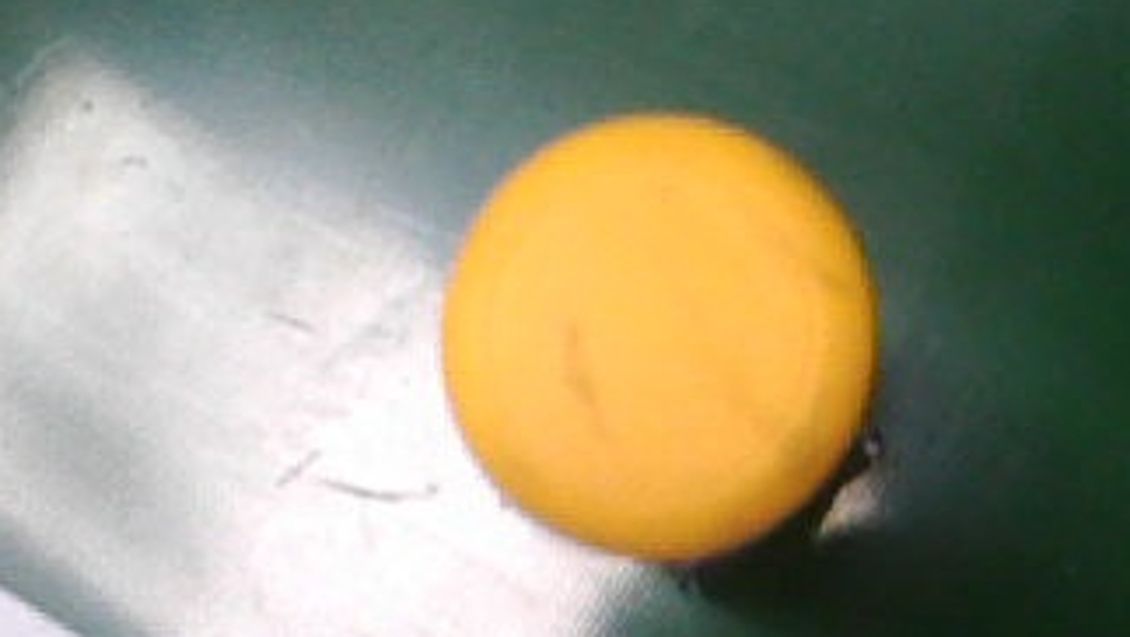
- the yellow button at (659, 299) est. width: 3 cm
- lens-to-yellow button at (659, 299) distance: 13 cm
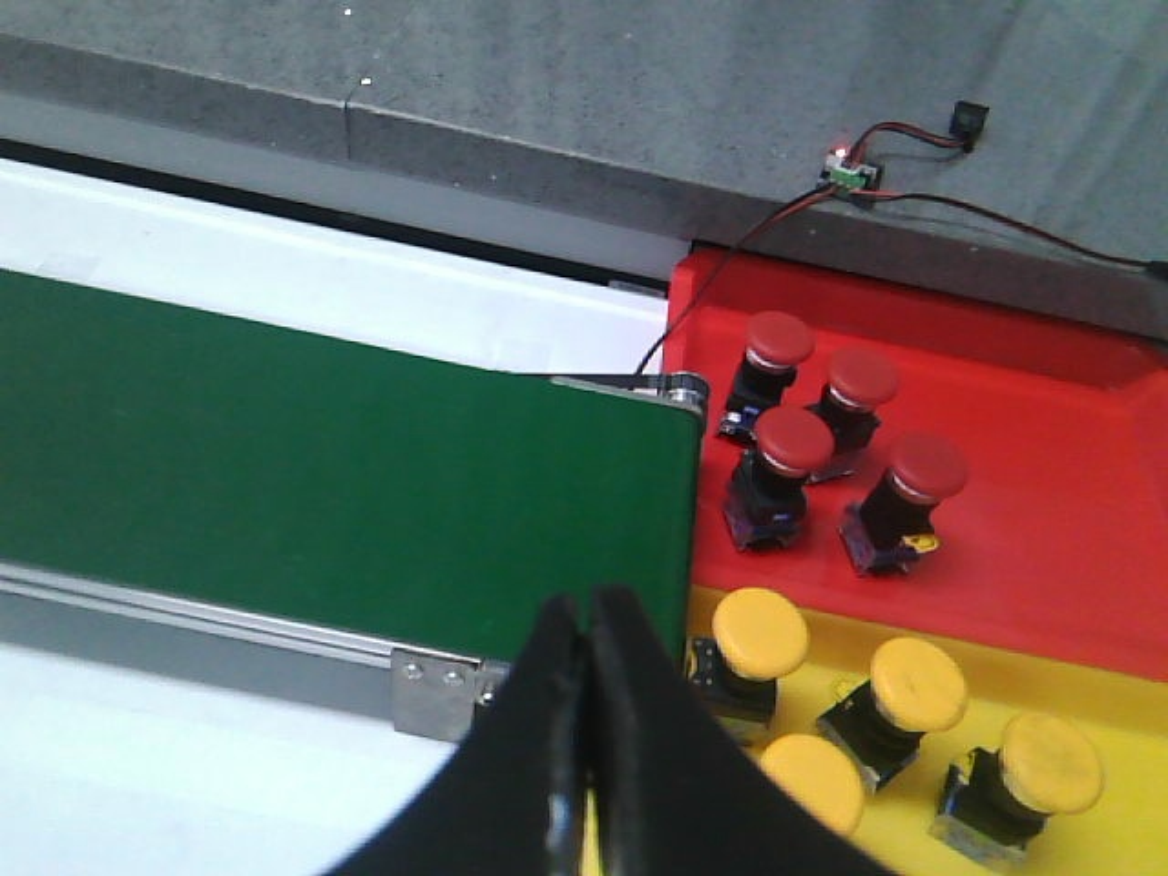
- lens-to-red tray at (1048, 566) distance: 49 cm
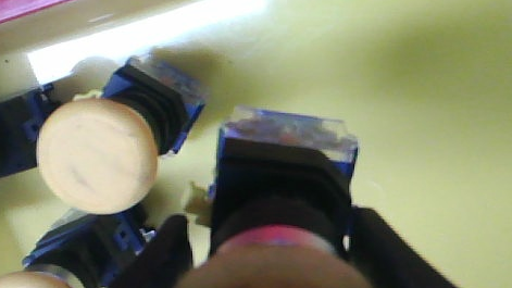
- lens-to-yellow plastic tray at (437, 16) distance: 22 cm
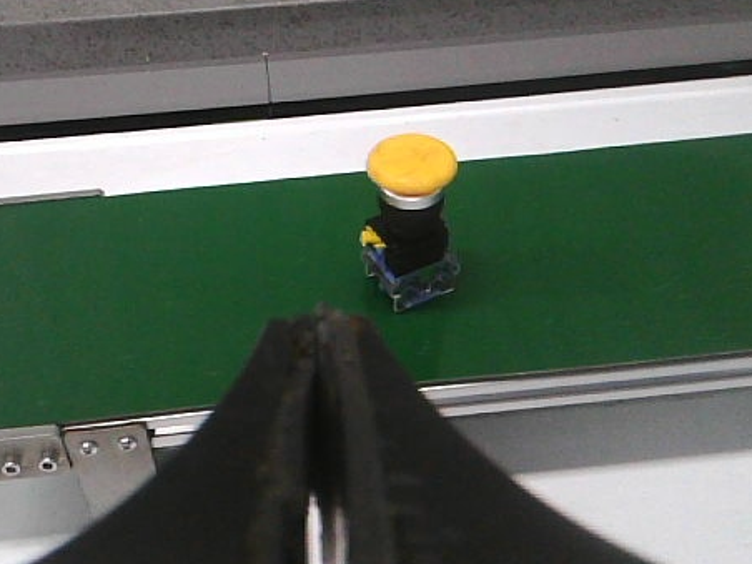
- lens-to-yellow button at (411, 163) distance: 35 cm
